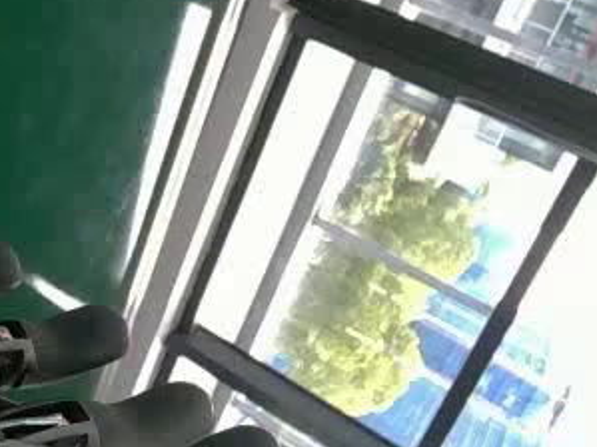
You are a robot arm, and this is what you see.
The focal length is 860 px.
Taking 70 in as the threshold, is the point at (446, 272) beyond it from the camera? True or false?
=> true
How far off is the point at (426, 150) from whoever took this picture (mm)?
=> I'd say 2645 mm.
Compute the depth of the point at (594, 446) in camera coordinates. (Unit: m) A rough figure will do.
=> The point at (594, 446) sits about 2.67 m away.
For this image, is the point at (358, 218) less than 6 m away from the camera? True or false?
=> true
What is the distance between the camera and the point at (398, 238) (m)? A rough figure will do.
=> About 2.73 m.
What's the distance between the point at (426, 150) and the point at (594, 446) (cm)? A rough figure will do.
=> I'd say 93 cm.
